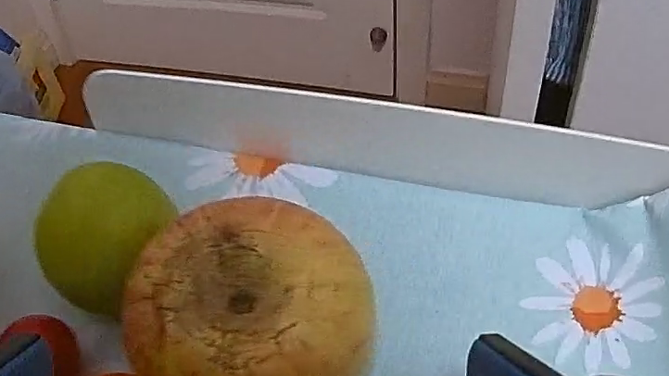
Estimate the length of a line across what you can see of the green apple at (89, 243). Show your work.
Actual size ≈ 5.0 cm
Edges: (61, 293), (133, 168)
Size in pixels = √((133 - 61)² + (293 - 168)²) = 144 px
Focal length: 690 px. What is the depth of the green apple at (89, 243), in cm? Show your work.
Depth = focal length × actual size / size in pixels = 690 × 5.0 / 144 = 24.0 cm
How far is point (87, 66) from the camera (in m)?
1.599
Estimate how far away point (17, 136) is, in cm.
32.1
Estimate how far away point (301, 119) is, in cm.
26.8
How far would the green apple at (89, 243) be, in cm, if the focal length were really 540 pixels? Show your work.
Depth = focal length × actual size / size in pixels = 540 × 5.0 / 144 = 18.8 cm
